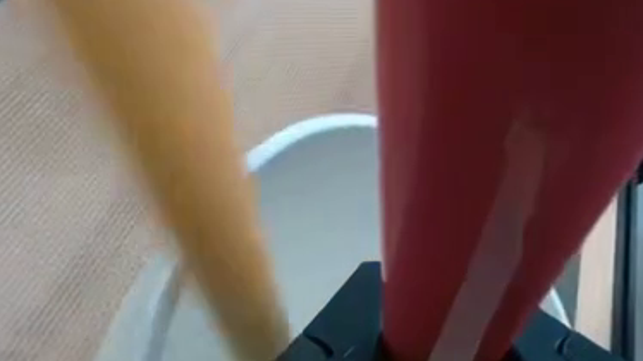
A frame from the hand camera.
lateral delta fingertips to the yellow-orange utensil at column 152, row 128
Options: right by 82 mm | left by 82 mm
left by 82 mm
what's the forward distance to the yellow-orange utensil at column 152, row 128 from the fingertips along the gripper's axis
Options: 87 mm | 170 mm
87 mm
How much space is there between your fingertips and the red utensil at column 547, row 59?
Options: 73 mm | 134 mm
73 mm
